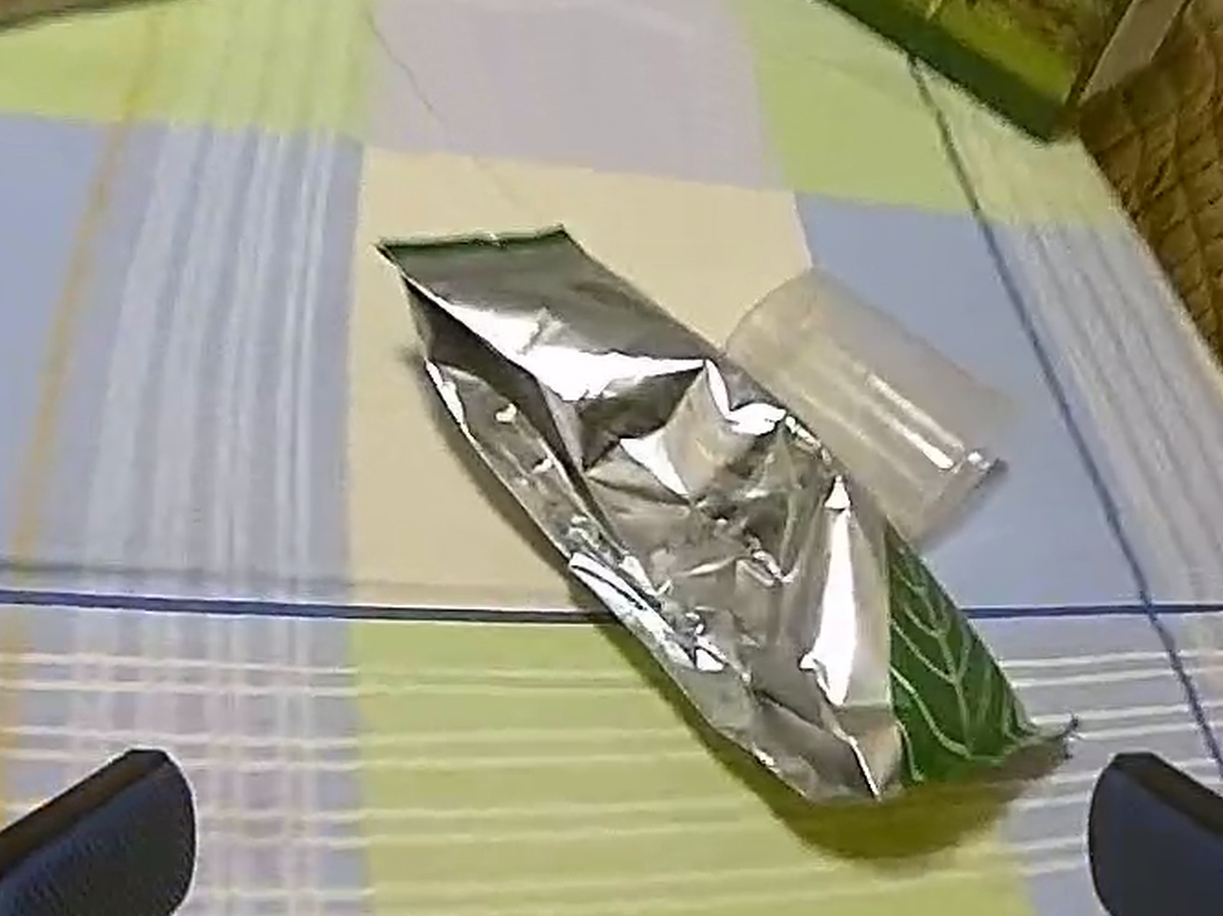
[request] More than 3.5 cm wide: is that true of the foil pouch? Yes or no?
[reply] yes
